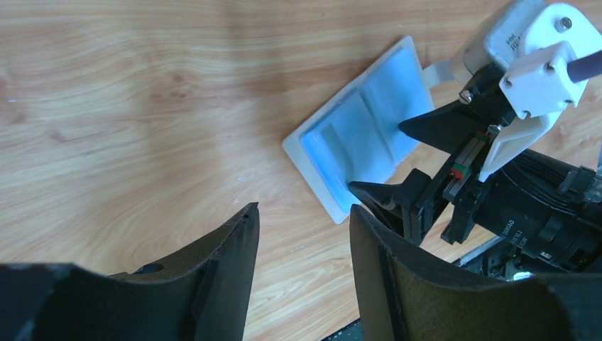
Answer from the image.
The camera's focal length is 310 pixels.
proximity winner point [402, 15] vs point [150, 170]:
point [150, 170]
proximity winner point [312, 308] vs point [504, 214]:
point [504, 214]
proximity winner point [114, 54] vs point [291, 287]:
point [114, 54]
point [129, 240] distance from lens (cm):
21.2
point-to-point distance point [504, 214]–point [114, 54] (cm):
25.7
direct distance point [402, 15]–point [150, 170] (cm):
25.1
